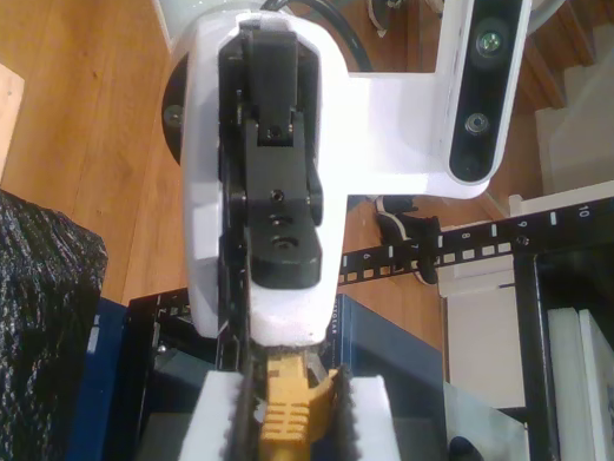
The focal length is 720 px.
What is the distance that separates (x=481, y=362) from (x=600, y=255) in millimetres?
2892

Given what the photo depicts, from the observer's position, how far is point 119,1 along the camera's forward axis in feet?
6.789

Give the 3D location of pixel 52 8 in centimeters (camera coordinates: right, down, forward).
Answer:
(-65.1, -56.7, 184.7)

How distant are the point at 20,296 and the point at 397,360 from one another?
336 mm

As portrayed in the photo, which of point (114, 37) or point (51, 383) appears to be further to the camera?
point (114, 37)

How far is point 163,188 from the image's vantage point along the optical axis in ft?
6.807

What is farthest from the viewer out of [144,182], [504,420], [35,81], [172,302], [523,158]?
[523,158]

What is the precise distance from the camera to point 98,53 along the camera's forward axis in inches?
77.03

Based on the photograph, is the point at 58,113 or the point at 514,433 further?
the point at 58,113

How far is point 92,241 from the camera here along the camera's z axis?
672 millimetres

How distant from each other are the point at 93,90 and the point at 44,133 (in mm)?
231

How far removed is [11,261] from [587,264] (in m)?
0.454

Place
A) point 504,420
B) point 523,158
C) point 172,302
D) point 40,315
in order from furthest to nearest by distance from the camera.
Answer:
point 523,158
point 504,420
point 172,302
point 40,315

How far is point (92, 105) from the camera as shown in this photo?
1.898 m

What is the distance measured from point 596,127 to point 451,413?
140.69 inches

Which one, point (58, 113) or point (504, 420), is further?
point (58, 113)

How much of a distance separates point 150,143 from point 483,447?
143.8 cm

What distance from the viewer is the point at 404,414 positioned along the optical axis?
0.658m

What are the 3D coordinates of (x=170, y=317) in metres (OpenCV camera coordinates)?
(-0.143, 0.091, 0.751)

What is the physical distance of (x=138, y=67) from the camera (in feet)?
6.844

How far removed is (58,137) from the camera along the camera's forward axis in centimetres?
177.9

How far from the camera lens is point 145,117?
6.789 ft

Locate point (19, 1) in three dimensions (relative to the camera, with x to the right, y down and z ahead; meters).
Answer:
(-0.700, -0.557, 1.759)
